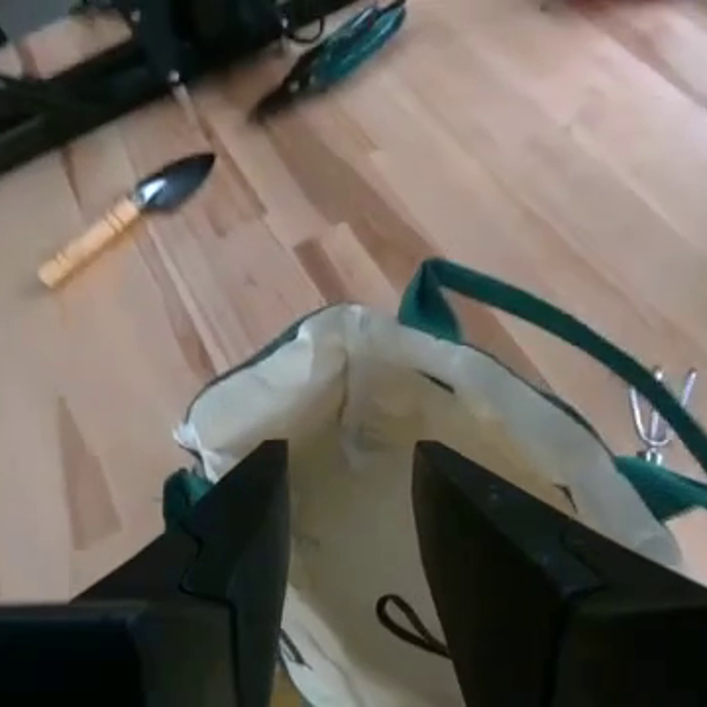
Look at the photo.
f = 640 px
[request] In which direction and by how much should the end effector translate sideways to align with the trowel near (x=122, y=213)?
(A) 6.0 in left (B) 6.0 in right
[reply] A
[request] How far does the hand have to reach forward to get level with the trowel near (x=122, y=213)?
(A) 16.5 in (B) 7.6 in
[reply] A
